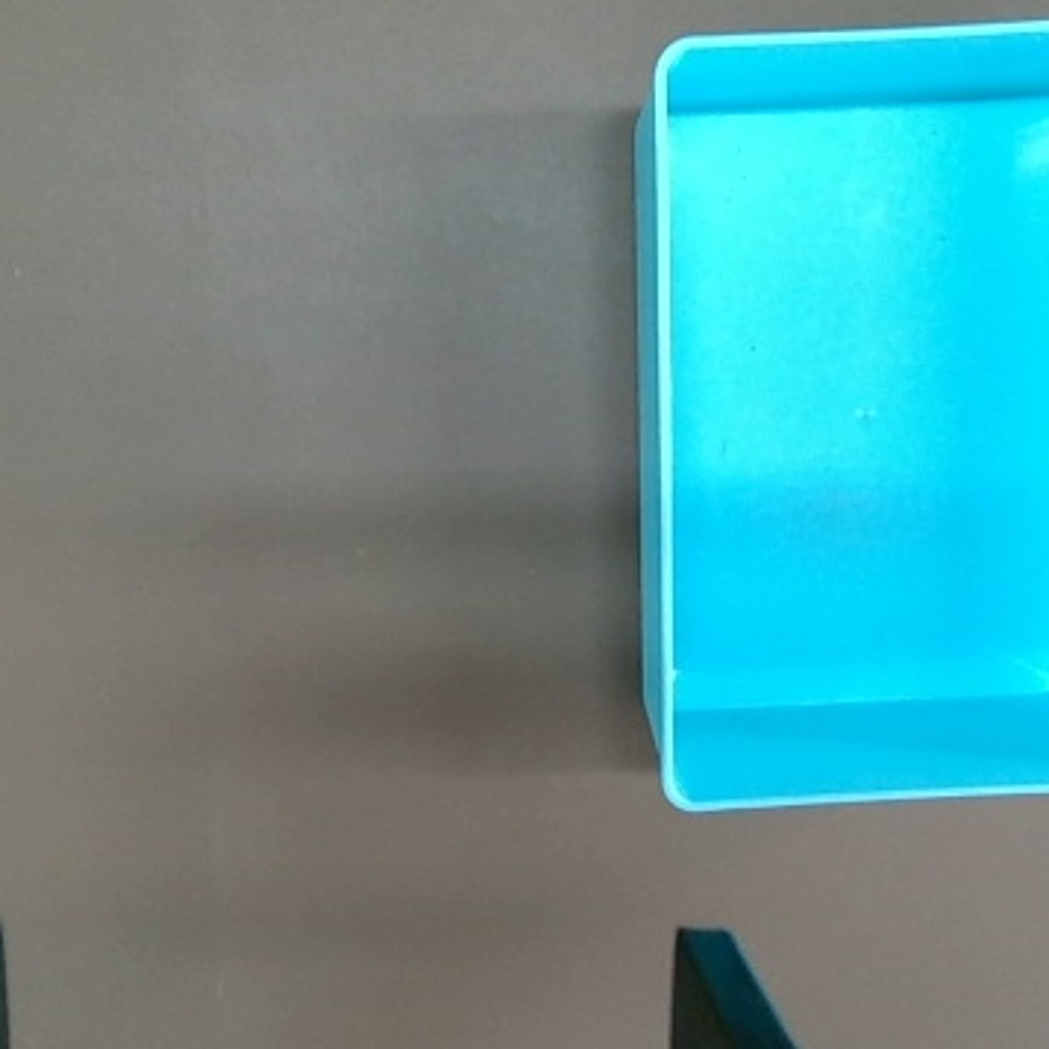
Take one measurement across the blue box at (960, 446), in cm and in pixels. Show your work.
Physical size: about 32.2 cm
Edges: (956, 27), (964, 791)
Size in pixels = sqrt((964 - 956)^2 + (791 - 27)^2) = 764 px
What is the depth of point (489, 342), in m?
0.560
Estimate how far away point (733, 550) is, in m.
0.579
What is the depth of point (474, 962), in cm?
62.5
